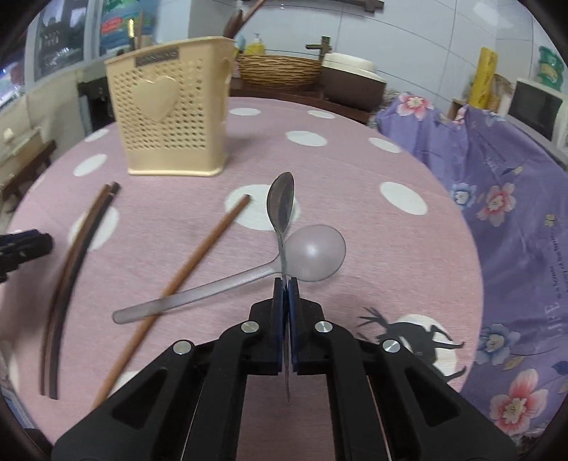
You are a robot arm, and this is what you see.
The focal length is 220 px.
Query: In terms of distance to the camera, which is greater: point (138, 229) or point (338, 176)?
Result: point (338, 176)
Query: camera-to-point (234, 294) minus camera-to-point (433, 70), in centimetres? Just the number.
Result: -57.5
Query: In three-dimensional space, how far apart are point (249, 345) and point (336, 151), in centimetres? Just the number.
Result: 30.0
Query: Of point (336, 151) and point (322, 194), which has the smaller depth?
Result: point (322, 194)
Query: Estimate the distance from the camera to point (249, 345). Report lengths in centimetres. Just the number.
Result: 6.9
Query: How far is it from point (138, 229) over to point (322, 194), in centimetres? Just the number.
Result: 17.7
